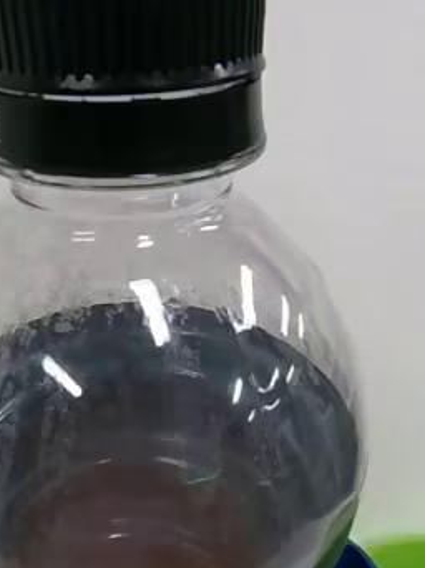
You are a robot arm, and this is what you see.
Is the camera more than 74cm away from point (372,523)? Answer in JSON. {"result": false}
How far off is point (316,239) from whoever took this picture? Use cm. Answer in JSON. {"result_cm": 27.8}
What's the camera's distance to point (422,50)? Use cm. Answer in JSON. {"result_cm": 28.0}
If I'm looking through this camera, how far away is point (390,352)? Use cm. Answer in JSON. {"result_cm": 30.6}
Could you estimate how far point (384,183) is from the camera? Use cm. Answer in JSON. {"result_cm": 28.4}
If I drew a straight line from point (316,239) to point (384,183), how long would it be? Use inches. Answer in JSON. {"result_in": 1.5}
